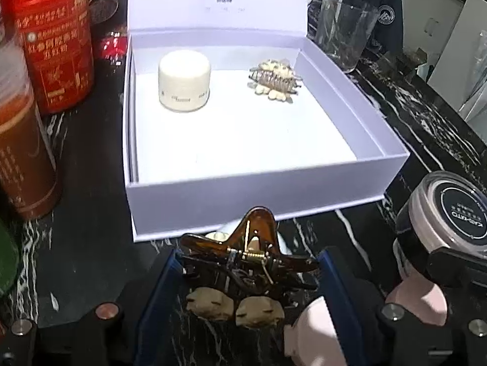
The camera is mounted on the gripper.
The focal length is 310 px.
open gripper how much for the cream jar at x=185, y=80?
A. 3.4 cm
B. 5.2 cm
B
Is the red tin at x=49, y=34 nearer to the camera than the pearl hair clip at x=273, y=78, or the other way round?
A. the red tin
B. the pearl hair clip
A
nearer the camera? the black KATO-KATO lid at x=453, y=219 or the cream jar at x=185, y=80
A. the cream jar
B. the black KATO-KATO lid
B
